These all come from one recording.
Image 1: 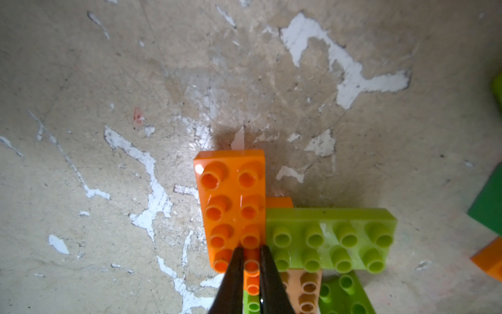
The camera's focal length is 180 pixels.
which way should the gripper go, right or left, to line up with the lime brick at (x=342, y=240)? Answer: right
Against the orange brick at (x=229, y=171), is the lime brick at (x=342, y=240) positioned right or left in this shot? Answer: right
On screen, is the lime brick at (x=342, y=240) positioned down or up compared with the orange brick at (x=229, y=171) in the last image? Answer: down
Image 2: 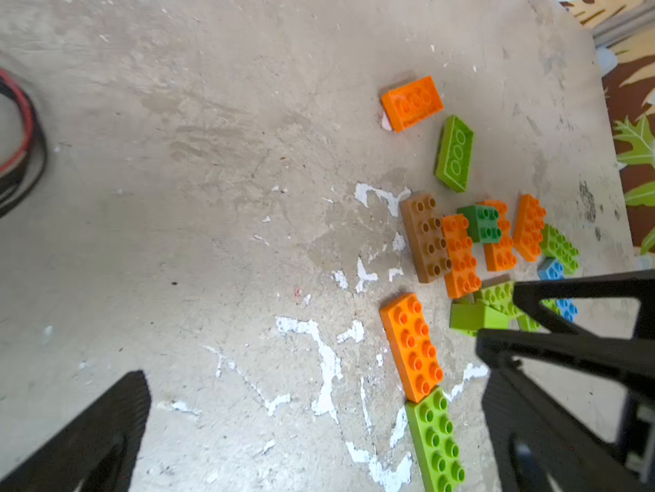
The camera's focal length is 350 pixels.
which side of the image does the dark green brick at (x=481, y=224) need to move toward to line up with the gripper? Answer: left
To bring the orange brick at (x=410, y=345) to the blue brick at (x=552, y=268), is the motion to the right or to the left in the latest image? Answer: right
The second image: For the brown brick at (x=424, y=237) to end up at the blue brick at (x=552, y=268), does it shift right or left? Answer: right
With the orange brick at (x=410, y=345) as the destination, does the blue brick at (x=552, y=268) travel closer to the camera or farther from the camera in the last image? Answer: closer
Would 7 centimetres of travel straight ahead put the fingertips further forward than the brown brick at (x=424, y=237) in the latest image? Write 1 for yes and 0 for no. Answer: 0
